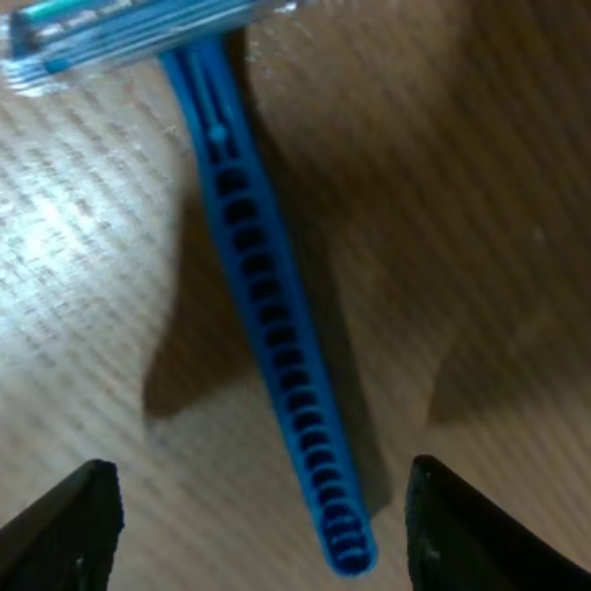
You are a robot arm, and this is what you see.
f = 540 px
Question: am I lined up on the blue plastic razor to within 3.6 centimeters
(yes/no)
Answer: No.

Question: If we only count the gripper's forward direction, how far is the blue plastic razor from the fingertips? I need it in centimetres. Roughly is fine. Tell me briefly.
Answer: 1 centimeter more.

